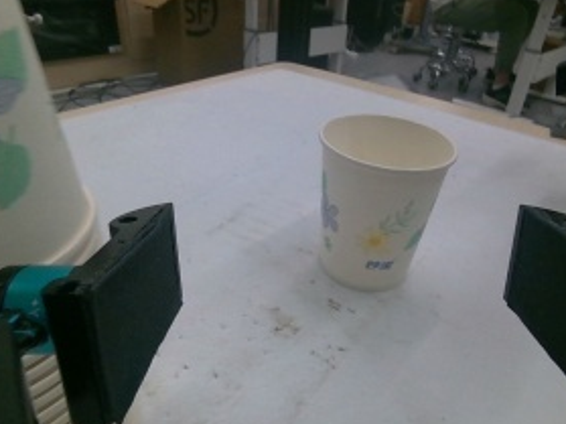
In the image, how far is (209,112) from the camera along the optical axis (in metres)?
0.481

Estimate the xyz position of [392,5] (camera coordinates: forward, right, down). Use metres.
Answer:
(4.102, 1.028, -1.937)

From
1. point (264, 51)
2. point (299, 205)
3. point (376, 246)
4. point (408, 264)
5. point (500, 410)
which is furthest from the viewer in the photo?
point (264, 51)

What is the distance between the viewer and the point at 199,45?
8.119ft

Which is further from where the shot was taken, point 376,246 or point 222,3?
point 222,3

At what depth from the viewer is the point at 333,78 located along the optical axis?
0.675 meters

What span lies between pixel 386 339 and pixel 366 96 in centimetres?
42.8

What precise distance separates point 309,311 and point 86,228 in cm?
13.8

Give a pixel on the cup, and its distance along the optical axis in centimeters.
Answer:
(386, 199), 20.6 centimeters

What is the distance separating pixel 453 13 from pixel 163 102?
275.1 cm

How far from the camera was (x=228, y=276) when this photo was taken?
9.78 inches

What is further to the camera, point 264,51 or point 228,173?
point 264,51

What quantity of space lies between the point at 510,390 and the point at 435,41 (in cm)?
451.1

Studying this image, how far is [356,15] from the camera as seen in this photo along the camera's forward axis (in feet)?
12.411

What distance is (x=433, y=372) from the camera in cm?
19.7

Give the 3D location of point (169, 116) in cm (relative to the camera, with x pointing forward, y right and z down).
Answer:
(46.1, -11.6, -9.8)

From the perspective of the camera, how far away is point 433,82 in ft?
10.068

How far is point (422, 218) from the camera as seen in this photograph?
22.2cm
